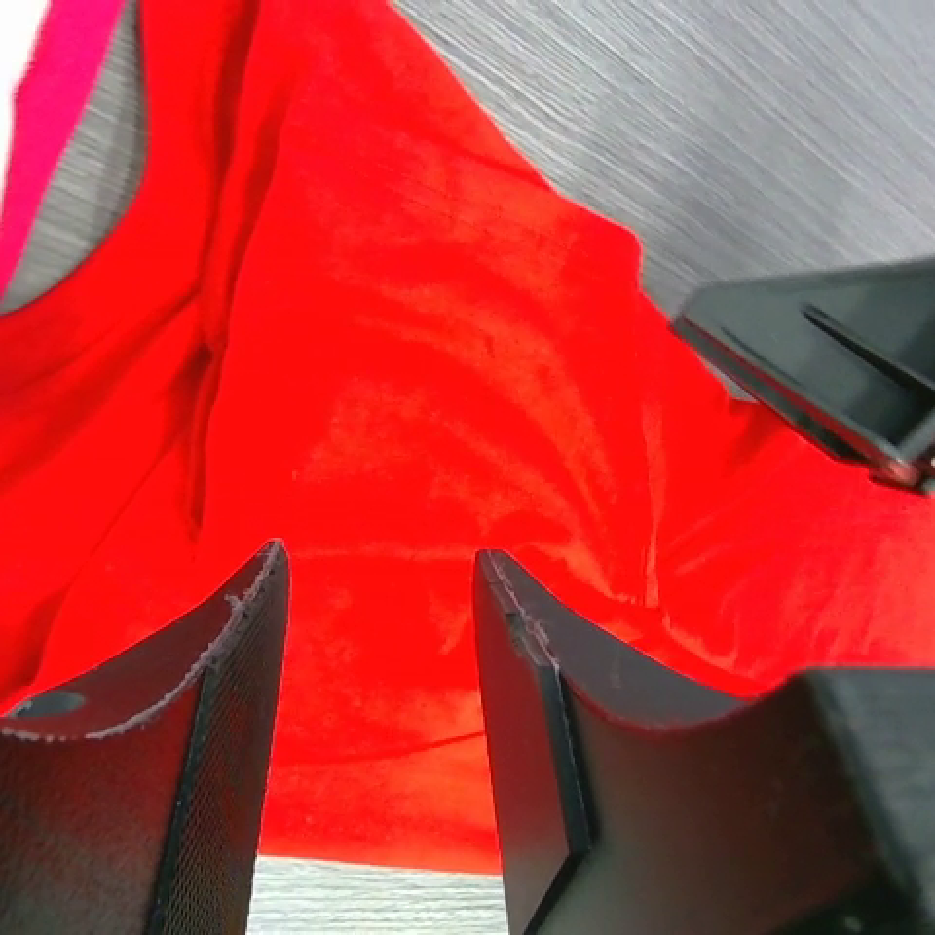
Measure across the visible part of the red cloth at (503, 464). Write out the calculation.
Physical size: about 25.3 cm
Endpoints: (314, 855), (619, 228)
Apparent size = sqrt((619 - 314)^2 + (855 - 228)^2) = 697 px
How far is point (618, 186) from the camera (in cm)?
30.7
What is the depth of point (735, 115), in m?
0.336
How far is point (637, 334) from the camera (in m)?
0.311
